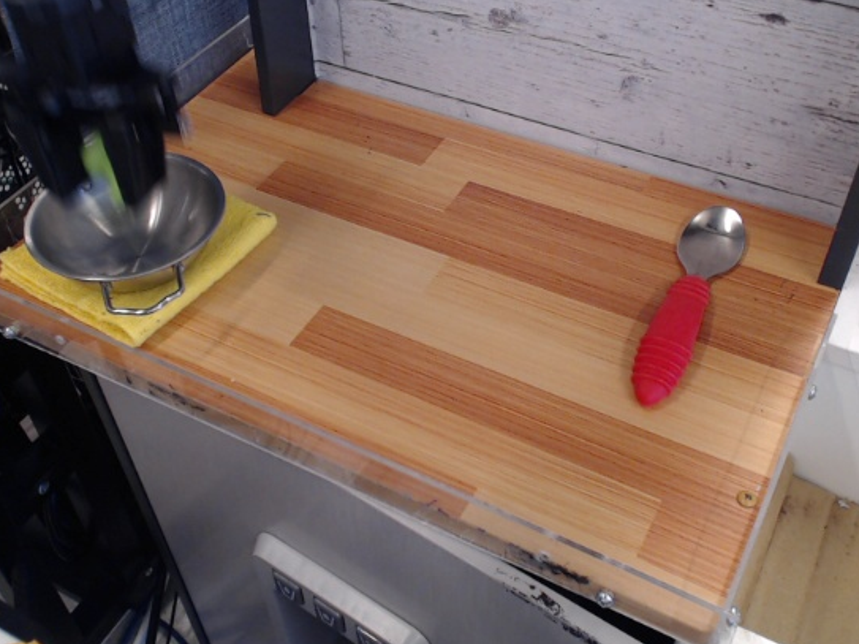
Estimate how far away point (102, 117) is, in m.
0.433
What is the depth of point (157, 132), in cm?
42.9
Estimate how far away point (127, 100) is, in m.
0.426
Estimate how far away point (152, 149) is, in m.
0.455
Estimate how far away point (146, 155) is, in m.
0.452
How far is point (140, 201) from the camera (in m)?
0.448
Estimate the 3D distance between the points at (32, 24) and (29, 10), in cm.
0.6
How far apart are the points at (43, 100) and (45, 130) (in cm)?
1.5
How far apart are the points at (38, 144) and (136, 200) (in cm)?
5.0
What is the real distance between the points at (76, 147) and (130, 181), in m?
0.049
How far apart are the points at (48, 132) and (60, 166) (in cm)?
1.9
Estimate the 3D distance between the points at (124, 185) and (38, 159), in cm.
4.3
